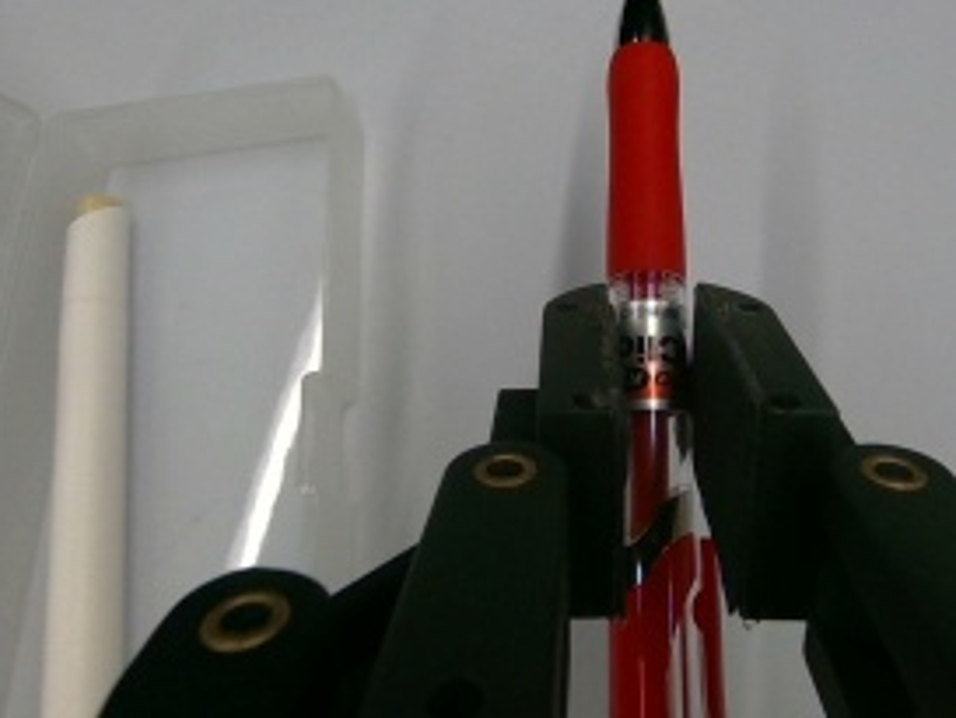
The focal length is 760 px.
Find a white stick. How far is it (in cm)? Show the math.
Location: (85, 534)
Edges: (55, 456), (125, 458)
Size in pixels = sqrt((125 - 55)**2 + (458 - 456)**2) = 70 px
Real size ~ 1.4 cm
Depth = focal length * real size / size in pixels = 760 * 1.4 / 70 = 15.2 cm
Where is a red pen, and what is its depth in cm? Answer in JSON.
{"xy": [663, 632], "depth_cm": 8.4}
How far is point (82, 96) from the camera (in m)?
0.21
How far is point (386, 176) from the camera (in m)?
0.19
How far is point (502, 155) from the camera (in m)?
0.19
